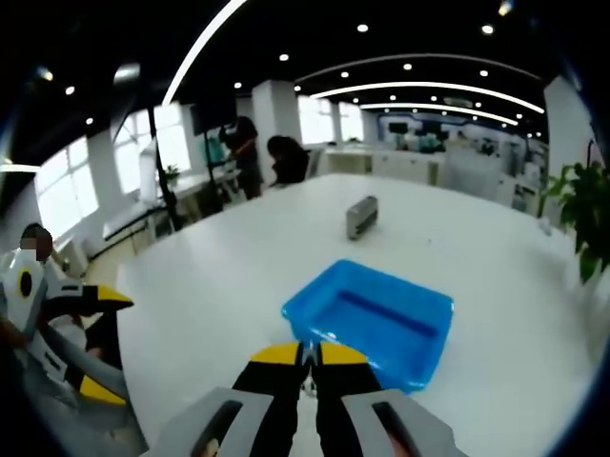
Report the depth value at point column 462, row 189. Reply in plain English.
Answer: The depth of point column 462, row 189 is 106.6 cm.
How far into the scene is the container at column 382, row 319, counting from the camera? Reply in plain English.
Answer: From where the picture was taken, the container at column 382, row 319 is about 24.0 cm away.
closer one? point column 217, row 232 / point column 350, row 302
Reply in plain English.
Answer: In this photo, of point column 217, row 232 and point column 350, row 302, the one closer to the camera is point column 350, row 302.
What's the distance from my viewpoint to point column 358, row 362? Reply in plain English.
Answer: Looking through the camera, point column 358, row 362 is about 7.9 cm away.
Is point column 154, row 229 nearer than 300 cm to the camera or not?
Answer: yes
